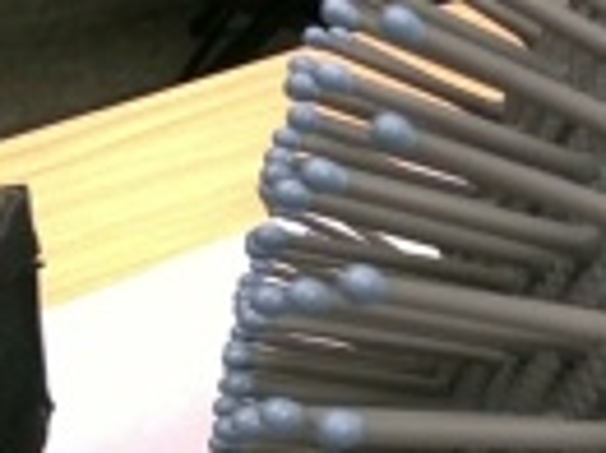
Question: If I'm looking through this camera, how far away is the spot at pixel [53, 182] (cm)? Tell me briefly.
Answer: The depth is 38.1 centimetres.

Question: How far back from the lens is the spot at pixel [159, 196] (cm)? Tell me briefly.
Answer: Roughly 38.2 centimetres from the viewpoint.

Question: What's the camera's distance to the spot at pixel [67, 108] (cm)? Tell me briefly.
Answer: Looks like 133.7 centimetres.

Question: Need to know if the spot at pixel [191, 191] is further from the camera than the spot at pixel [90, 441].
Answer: Yes.

